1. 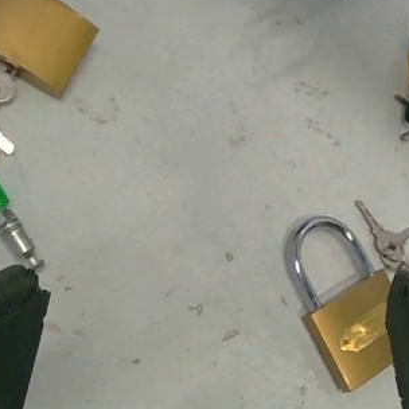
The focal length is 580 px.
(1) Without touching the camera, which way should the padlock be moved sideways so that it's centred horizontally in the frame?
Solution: left
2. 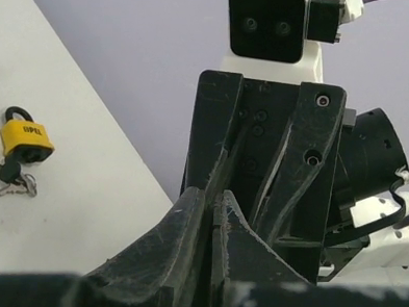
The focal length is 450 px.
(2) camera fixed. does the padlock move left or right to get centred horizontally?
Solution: right
